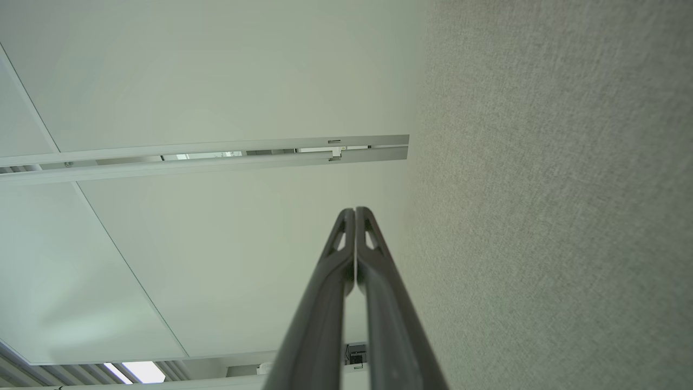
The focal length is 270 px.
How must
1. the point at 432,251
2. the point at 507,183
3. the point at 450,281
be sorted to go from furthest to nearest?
the point at 432,251 → the point at 450,281 → the point at 507,183

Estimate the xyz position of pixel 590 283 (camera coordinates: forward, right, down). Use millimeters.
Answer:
(135, 130, 47)

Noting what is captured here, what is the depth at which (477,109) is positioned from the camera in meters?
0.225

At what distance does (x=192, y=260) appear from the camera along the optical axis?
3.153 ft

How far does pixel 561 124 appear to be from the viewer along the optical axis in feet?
0.479

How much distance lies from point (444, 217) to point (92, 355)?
5.775ft

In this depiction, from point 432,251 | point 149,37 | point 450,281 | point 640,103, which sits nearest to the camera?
point 640,103

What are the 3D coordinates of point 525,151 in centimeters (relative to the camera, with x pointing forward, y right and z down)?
(17.3, 12.0, -2.8)

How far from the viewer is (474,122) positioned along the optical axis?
0.230 meters

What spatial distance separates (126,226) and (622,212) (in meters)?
1.136

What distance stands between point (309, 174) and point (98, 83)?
57.8 centimetres

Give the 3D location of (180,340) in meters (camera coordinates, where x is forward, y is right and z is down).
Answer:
(1.200, -0.748, 0.671)

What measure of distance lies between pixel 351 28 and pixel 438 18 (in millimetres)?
378

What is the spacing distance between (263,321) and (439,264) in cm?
109.1

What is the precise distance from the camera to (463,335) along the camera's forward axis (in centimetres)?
26.3

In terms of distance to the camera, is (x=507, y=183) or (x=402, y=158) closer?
(x=507, y=183)

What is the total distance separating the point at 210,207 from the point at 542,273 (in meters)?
0.878

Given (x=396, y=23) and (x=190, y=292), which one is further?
(x=190, y=292)

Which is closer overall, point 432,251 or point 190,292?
point 432,251

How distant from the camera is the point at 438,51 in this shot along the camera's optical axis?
0.299 metres

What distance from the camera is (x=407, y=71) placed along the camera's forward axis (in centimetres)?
67.5

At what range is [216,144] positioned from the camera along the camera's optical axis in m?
0.741

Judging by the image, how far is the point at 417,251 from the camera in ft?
1.286
